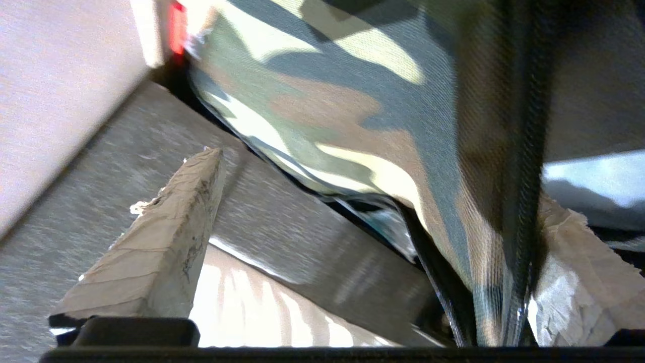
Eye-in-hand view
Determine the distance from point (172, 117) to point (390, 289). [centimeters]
~67.3 cm

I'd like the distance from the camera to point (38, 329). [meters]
~0.533 m

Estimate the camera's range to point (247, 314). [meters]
~0.703 m

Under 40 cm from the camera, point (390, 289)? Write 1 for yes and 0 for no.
0

